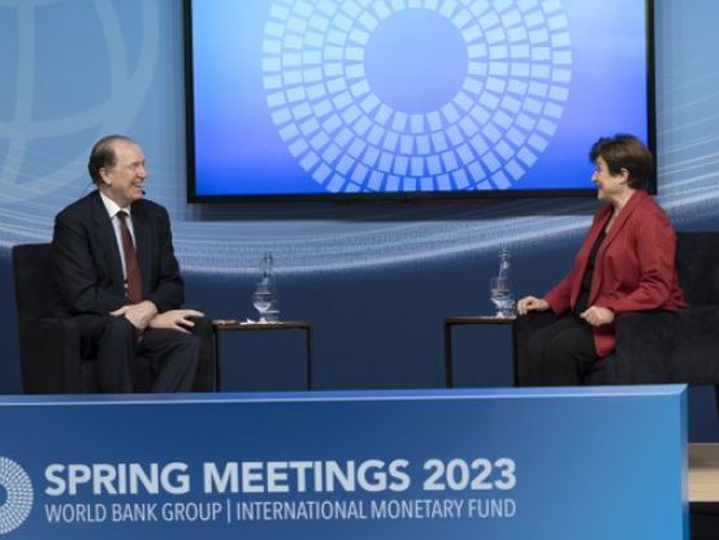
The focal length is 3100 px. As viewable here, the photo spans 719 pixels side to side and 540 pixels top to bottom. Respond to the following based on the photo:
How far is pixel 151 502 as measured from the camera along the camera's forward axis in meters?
4.37

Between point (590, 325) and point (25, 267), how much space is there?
6.90 ft

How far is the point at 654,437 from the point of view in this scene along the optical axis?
14.0 feet

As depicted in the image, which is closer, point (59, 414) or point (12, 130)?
point (59, 414)

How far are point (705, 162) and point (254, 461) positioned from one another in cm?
855

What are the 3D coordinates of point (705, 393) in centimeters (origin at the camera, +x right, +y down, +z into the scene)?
(144, 51, 1289)

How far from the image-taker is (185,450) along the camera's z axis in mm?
4377

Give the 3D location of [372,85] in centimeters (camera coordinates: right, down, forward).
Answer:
(5, -77, 1287)

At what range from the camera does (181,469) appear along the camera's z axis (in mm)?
4373

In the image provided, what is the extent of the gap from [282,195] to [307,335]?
85cm

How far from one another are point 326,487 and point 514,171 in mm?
8460

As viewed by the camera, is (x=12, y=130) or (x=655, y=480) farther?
(x=12, y=130)

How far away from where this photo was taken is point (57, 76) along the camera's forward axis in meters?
13.1

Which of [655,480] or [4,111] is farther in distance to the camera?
[4,111]

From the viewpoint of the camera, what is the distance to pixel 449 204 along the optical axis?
1298 cm

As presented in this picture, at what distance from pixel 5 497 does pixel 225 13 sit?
8667mm

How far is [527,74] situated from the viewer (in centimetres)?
1272

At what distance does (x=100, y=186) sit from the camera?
1135 centimetres

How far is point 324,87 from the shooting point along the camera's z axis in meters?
12.9

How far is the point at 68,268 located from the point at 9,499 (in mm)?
6734

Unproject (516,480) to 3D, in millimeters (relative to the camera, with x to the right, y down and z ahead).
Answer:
(219, 294, 4324)
